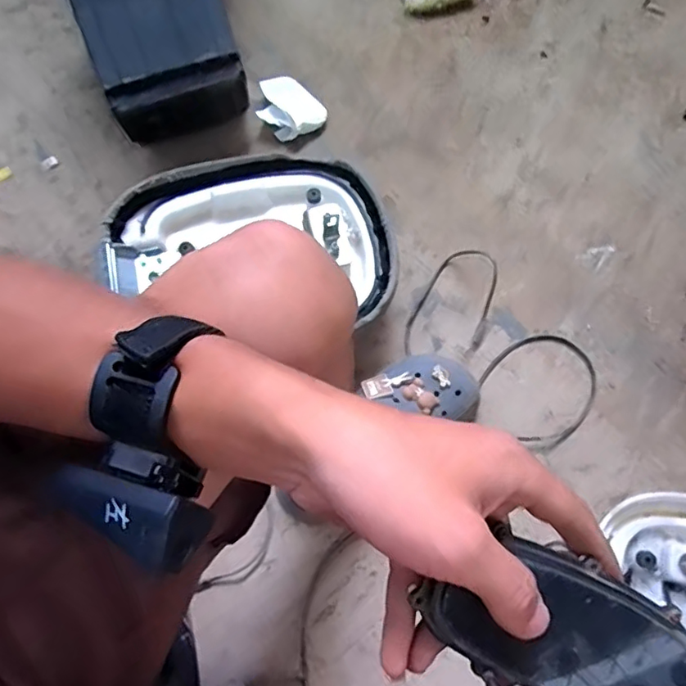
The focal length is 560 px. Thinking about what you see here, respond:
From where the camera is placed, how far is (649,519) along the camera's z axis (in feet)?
2.151

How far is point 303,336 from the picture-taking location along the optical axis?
0.295 m

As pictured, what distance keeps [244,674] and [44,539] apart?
428mm

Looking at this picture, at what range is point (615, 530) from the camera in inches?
25.65

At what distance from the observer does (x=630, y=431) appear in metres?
0.714

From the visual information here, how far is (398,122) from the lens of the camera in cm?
86.6

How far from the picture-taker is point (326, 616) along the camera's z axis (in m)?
0.648

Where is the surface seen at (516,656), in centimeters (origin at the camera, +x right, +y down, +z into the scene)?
(7.0, 12.6, 22.7)

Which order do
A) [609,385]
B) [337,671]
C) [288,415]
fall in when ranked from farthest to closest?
[609,385] → [337,671] → [288,415]

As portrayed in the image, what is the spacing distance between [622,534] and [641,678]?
473 mm

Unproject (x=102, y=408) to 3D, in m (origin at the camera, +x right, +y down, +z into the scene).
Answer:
(-0.098, 0.027, 0.229)

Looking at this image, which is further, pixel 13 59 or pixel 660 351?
pixel 13 59

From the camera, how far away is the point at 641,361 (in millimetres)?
744

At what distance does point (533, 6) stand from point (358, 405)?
3.244ft

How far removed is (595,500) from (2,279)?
66.3 cm

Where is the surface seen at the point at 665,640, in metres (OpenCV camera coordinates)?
(0.134, 0.123, 0.233)

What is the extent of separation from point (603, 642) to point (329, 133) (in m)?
0.770

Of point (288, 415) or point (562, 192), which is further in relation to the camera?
point (562, 192)

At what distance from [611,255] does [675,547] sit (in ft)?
1.263

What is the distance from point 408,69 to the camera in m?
0.904

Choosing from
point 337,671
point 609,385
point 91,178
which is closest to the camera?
point 337,671

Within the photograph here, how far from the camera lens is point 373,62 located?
0.903 meters

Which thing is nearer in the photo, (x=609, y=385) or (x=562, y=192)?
(x=609, y=385)
